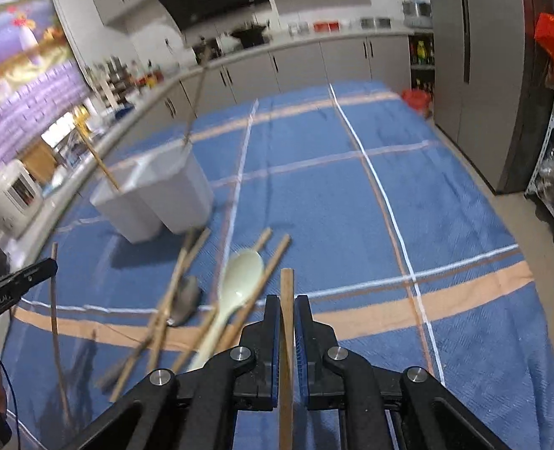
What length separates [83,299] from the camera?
0.29 meters

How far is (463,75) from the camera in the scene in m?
1.06

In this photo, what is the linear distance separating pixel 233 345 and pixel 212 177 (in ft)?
0.89

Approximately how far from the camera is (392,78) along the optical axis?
5.918 feet

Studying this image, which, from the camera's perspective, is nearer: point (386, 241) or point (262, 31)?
point (386, 241)

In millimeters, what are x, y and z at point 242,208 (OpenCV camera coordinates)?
(-43, -21, 325)

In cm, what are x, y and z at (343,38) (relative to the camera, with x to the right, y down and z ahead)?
(50.9, -148.0, 160.1)

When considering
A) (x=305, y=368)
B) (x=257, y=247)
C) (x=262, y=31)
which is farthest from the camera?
(x=262, y=31)

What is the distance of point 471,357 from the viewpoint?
0.455ft

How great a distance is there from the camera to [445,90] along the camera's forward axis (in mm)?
1340

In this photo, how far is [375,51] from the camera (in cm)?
164.5

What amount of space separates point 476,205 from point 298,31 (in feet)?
8.09

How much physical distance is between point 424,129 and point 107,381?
557 mm

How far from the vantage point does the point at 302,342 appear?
83 millimetres

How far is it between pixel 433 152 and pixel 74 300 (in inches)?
22.82

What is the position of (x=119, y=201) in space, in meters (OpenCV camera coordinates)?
(-0.192, -0.031, 0.271)

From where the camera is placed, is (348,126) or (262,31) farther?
(262,31)

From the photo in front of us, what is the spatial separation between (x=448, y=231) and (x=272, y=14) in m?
2.58

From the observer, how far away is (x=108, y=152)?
1.03 m

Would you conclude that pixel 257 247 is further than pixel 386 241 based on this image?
Yes

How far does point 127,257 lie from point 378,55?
2234mm

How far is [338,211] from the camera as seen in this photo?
0.919ft

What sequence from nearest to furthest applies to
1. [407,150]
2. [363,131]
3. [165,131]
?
[407,150], [363,131], [165,131]
